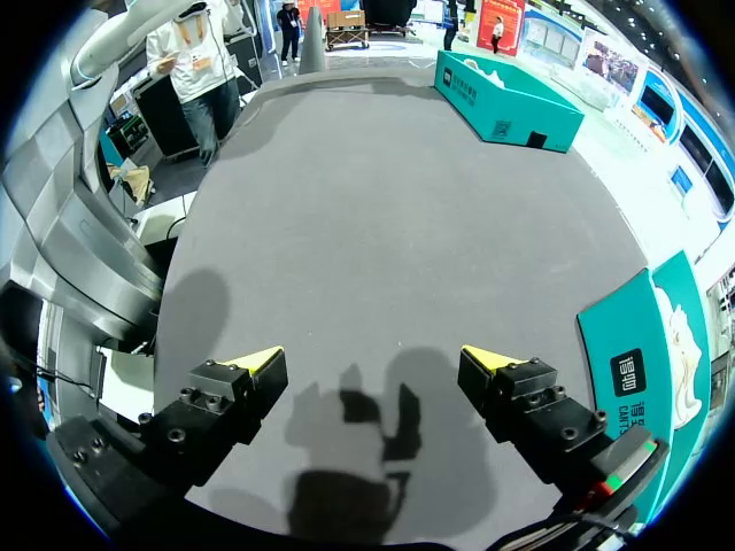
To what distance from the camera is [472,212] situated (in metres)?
0.343

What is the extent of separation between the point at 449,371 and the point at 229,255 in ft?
1.079

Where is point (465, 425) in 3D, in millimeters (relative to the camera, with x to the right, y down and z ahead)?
(99, 171, 203)

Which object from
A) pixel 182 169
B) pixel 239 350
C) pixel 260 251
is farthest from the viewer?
pixel 182 169

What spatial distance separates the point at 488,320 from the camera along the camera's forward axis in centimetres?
26.1

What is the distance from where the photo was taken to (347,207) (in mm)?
350

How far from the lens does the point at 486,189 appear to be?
369 mm

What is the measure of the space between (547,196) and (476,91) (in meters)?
0.282

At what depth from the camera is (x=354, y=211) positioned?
346mm

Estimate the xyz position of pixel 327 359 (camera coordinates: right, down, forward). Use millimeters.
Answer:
(-48, 103, 244)

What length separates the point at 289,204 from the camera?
35.6 centimetres

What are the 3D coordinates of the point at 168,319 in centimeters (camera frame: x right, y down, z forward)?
(-30.3, 8.3, 25.9)

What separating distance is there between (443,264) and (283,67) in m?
4.064

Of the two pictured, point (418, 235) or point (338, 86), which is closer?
point (418, 235)

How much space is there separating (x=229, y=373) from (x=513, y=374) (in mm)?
103

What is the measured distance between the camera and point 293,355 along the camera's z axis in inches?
9.69

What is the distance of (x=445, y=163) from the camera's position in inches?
15.87

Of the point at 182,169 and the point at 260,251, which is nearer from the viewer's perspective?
the point at 260,251

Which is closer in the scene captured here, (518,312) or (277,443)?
(277,443)

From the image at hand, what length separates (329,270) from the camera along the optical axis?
299mm

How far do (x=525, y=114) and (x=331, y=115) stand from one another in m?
0.451

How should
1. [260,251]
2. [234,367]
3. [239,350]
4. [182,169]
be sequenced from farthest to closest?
[182,169]
[260,251]
[239,350]
[234,367]
